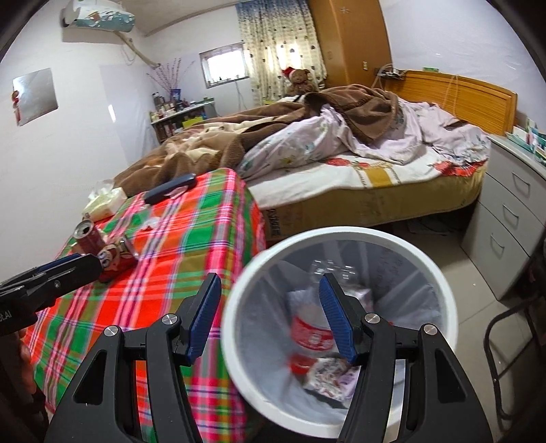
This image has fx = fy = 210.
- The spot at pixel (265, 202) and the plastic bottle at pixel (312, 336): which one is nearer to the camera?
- the plastic bottle at pixel (312, 336)
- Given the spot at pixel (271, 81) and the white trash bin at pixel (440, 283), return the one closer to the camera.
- the white trash bin at pixel (440, 283)
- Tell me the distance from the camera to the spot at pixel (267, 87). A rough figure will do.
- 213 centimeters
